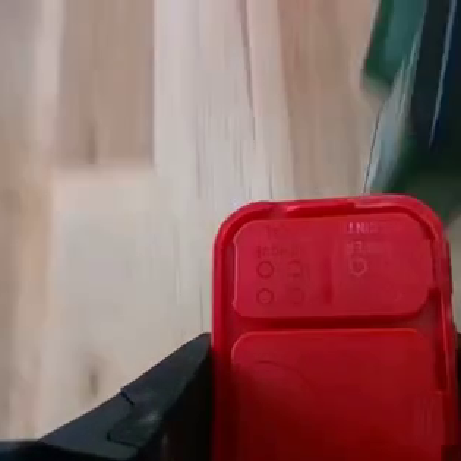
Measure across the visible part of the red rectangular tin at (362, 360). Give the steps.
Physical size ≈ 4.4 cm
Edges: (212, 360), (455, 360)
Size in pixels = 455 - 212 = 243 px
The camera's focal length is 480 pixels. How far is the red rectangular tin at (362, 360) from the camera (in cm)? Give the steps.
Distance from the camera = focal length * physical size / size in pixels = 480 * 4.4 / 243 = 8.7 cm
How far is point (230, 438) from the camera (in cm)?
8.3
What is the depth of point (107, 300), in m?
0.195
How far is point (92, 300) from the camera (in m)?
0.195
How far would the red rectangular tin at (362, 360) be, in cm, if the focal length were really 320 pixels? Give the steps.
Distance from the camera = focal length * physical size / size in pixels = 320 * 4.4 / 243 = 5.8 cm
